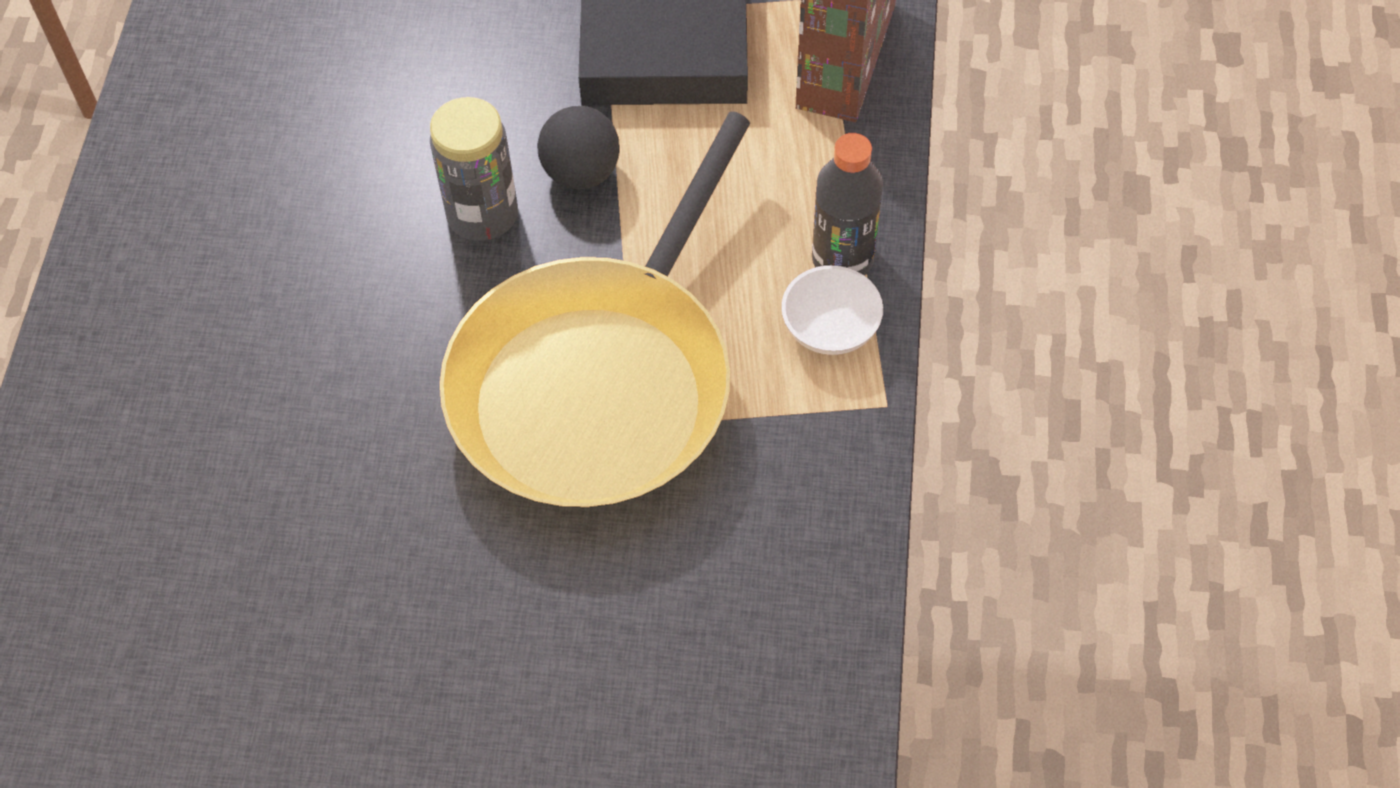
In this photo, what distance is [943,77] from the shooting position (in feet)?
9.326

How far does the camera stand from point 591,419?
1.573 m

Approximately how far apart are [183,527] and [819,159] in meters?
0.649

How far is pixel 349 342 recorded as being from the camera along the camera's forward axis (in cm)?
162.0

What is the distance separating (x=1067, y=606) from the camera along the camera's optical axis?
239.8cm

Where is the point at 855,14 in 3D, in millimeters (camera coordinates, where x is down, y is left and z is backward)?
(-327, -134, -1610)

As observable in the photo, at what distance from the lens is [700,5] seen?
175.6 centimetres

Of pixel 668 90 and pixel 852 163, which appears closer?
pixel 852 163

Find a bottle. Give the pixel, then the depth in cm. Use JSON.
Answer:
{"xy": [847, 207], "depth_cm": 155.0}

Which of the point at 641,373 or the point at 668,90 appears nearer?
the point at 641,373

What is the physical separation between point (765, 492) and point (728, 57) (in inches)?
17.03

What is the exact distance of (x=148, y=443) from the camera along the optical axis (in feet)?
5.157

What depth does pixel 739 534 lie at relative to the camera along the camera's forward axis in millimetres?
1522

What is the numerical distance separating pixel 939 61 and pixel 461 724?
1700 millimetres

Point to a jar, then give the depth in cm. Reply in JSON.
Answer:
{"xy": [473, 168], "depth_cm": 157.6}

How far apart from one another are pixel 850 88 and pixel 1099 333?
1.022 m

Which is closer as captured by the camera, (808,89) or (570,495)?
(570,495)

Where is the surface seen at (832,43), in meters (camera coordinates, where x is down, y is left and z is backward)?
(-0.309, -0.117, -1.651)

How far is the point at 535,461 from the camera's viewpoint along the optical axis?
61.15 inches
